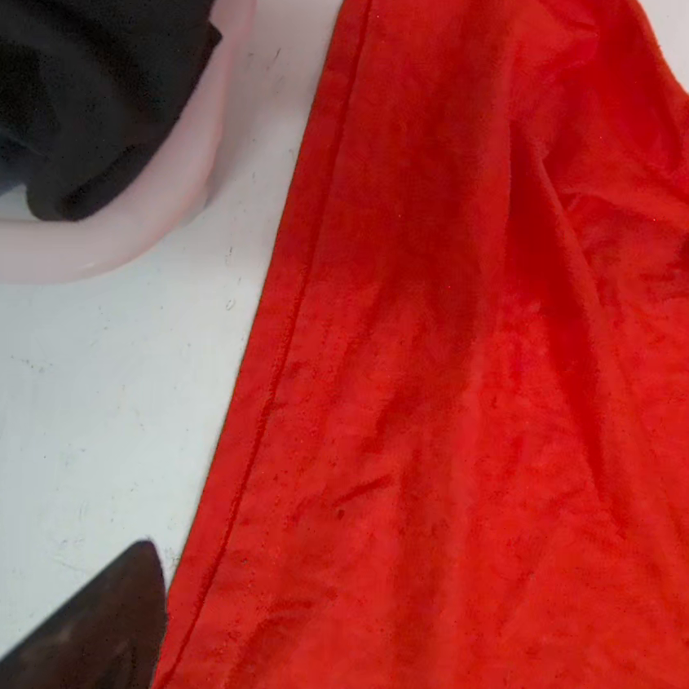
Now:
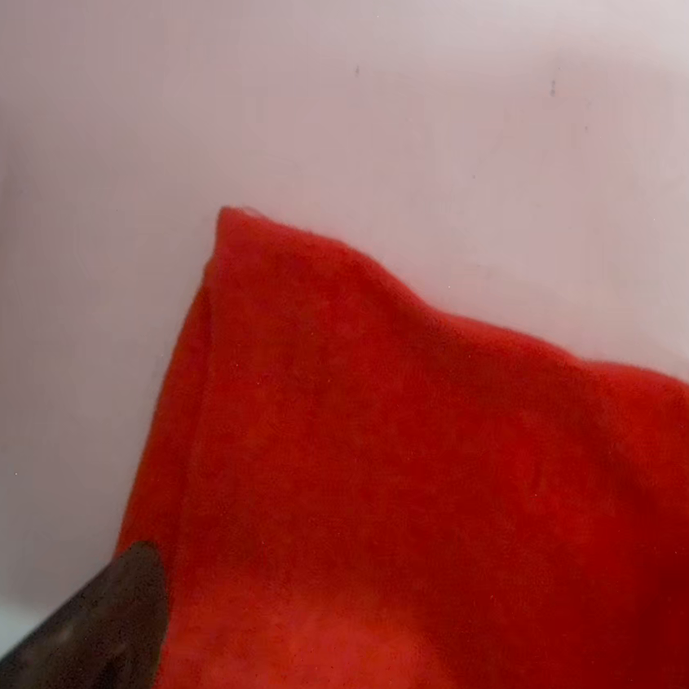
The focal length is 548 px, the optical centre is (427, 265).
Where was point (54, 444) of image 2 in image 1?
out of view
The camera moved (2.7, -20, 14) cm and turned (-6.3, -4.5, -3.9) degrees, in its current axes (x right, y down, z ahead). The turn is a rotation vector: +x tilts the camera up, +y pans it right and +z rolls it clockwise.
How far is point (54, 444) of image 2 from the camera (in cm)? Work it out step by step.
Same point in image 1: out of view, so can't triangulate
Estimated depth ≈ 10.5 cm
